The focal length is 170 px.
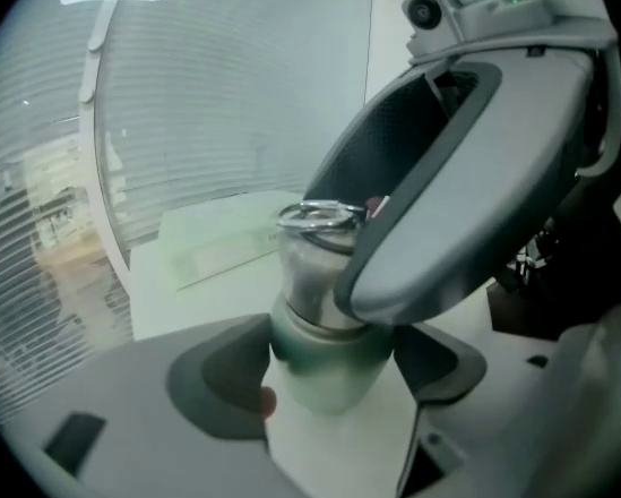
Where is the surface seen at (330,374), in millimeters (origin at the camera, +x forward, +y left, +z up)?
(54, -6, -45)

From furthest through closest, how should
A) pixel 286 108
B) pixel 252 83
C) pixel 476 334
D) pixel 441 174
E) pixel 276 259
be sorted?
pixel 286 108 → pixel 252 83 → pixel 276 259 → pixel 476 334 → pixel 441 174

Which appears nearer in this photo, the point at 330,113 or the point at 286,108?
the point at 286,108

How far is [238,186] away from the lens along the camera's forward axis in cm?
47.3

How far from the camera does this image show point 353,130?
0.09m

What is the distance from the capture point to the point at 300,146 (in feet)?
1.88

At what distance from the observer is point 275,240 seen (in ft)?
0.95

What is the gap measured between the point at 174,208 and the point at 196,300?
29.5cm

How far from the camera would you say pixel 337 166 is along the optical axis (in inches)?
3.90

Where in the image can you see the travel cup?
(315, 380)

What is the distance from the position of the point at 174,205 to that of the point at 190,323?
0.33 meters

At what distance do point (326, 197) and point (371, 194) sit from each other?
0.03m

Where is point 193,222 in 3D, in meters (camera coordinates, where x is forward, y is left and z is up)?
(0.272, 0.205, 0.043)

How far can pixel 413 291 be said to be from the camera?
0.03 metres

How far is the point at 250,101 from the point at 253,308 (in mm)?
528

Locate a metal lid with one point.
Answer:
(307, 266)

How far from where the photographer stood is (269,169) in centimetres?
52.6

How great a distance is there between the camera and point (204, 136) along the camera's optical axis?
345 millimetres

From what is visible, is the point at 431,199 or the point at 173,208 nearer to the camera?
the point at 431,199
